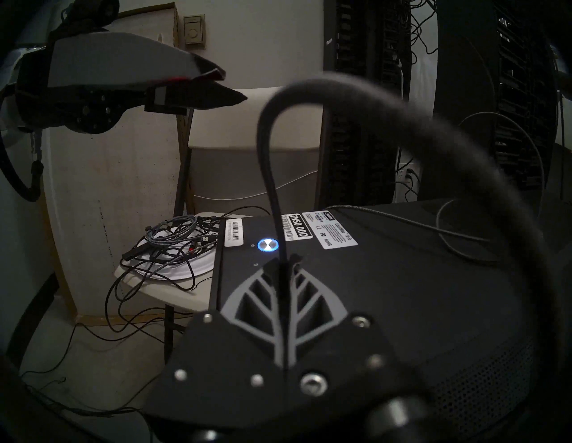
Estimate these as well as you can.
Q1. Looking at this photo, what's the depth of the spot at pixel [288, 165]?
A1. ~1020 millimetres.

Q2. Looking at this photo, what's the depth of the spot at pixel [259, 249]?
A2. ~175 millimetres.

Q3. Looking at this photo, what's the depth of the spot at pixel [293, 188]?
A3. ~1065 millimetres.

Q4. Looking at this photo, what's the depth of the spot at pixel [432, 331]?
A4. ~102 millimetres.

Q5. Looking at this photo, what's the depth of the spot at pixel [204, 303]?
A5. ~398 millimetres.

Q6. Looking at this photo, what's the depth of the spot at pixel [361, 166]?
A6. ~944 millimetres.

